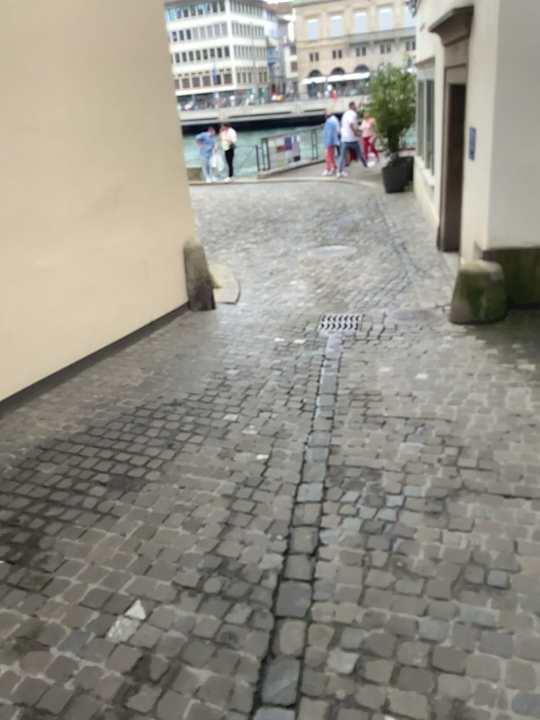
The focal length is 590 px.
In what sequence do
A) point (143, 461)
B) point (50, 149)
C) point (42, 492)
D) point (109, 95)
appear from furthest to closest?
point (109, 95) > point (50, 149) > point (143, 461) > point (42, 492)

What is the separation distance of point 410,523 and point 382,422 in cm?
99

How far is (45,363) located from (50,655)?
2.51 m

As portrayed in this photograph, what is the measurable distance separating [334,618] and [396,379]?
2.16 m

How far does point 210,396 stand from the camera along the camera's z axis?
12.9 feet

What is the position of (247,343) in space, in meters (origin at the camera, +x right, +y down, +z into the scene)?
(-0.18, -0.07, 4.91)

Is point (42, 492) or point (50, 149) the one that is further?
point (50, 149)

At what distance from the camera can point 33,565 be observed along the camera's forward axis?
7.91 feet

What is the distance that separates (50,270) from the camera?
4.09 m

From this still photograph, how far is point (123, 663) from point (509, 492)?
175 centimetres

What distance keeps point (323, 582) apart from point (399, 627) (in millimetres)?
347

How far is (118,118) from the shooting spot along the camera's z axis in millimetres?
4789

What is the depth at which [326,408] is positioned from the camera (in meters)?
3.68

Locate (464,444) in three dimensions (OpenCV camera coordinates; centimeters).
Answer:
(102, 48, 310)

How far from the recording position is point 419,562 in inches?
89.1

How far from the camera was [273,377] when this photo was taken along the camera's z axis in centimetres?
420

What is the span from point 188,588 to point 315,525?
2.03 feet

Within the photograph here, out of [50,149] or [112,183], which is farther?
[112,183]

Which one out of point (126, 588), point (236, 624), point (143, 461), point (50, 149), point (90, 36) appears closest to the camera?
point (236, 624)

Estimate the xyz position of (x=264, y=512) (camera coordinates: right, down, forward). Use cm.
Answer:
(-2, 73, 269)

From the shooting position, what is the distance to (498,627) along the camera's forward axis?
1922 millimetres

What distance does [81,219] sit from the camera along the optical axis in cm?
436

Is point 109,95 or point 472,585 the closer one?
point 472,585
